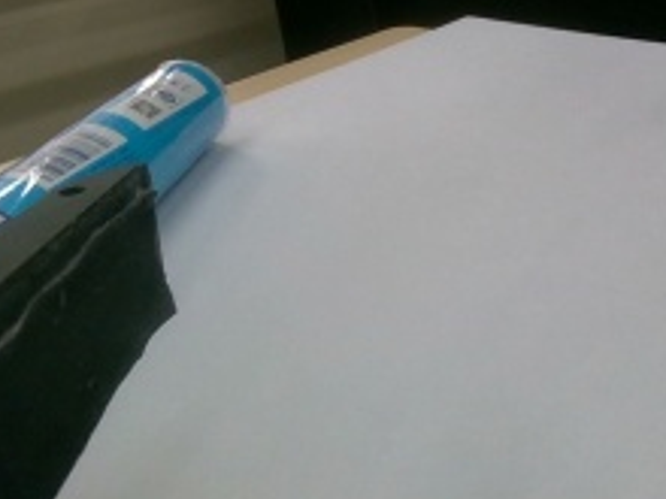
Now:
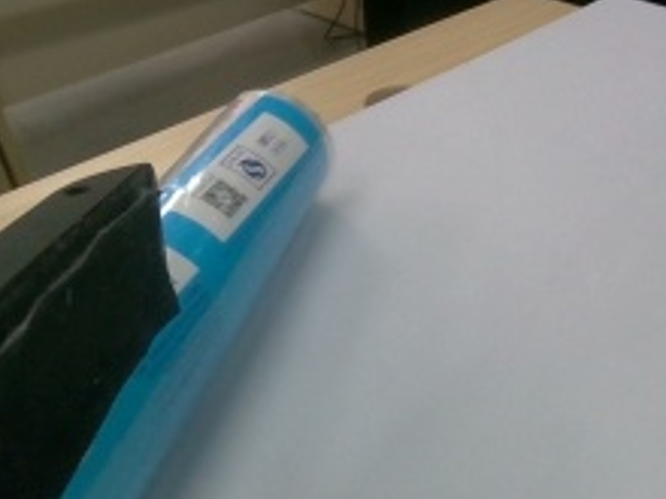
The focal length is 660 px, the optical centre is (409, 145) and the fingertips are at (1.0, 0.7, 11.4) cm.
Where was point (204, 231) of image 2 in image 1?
[129, 122]
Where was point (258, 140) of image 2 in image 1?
[171, 82]
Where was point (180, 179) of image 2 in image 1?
[111, 105]
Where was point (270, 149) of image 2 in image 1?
[179, 88]
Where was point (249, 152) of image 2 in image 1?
[164, 88]
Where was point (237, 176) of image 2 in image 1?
[155, 100]
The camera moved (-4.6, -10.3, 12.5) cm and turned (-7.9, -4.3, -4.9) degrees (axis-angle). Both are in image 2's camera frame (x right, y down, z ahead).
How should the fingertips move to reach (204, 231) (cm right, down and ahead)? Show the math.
In image 1: (129, 122)
Lens distortion: small
With the camera's turn undone = (129, 122) rotated by (7.9, 4.3, 4.9) degrees = (188, 10)
Shift in y = 10 - 231 = -221 px
Pixels from centre = 10 - 145 = -135 px
Depth = (focal length * move down - pixels from centre * move ahead) / shift = (660 * (-10.3) - (-135) * 12.5) / (-221) = (-6798 - (-1687.5)) / (-221) = -5110.5 / (-221) = 23.1 cm
Right of the camera = (x - centre x) * depth / focal length = (204 - 409) * 23.1 / 660 = -7.2 cm
Down from the camera = (y - centre y) * depth / focal length = (231 - 145) * 23.1 / 660 = 3.0 cm
From the fingertips = (right, down, depth) - fingertips = (-7.2, 3.0, 23.1) - (1.0, 0.7, 11.4) = (-8.2, 2.3, 11.7) cm
Is that point where the fingertips would close? no
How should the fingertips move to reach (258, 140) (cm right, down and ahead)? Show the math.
In image 1: (171, 82)
Lens distortion: small
With the camera's turn undone = (171, 82) rotated by (7.9, 4.3, 4.9) degrees = (231, -27)
Shift in y = -27 - 140 = -167 px
Pixels from centre = -27 - 145 = -172 px
Depth = (focal length * move down - pixels from centre * move ahead) / shift = (660 * (-10.3) - (-172) * 12.5) / (-167) = (-6798 - (-2150)) / (-167) = -4648 / (-167) = 27.8 cm
Right of the camera = (x - centre x) * depth / focal length = (258 - 409) * 27.8 / 660 = -6.4 cm
Down from the camera = (y - centre y) * depth / focal length = (140 - 145) * 27.8 / 660 = -0.2 cm
From the fingertips = (right, down, depth) - fingertips = (-6.4, -0.2, 27.8) - (1.0, 0.7, 11.4) = (-7.4, -0.9, 16.4) cm
Is that point where the fingertips would close? no
